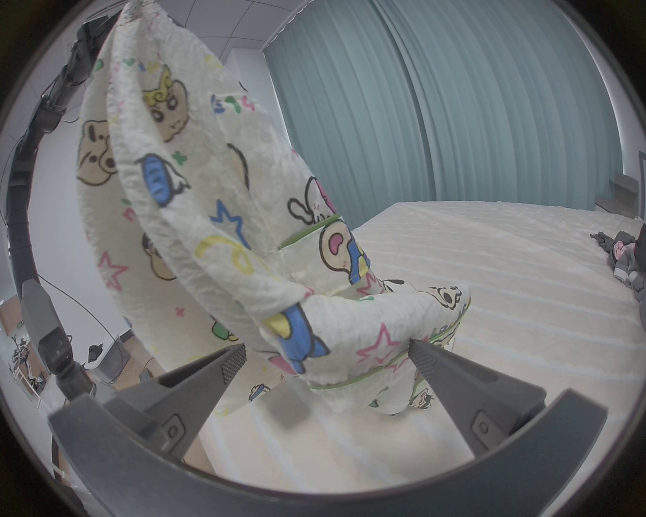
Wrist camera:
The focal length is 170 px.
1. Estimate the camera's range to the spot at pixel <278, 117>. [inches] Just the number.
72.0
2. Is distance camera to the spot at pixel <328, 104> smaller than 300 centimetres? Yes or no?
Yes.
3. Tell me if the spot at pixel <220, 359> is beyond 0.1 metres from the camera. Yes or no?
No.
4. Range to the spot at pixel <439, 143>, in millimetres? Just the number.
998
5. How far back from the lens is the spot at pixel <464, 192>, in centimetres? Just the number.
104.1
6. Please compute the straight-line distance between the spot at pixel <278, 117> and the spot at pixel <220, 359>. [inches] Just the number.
102.8
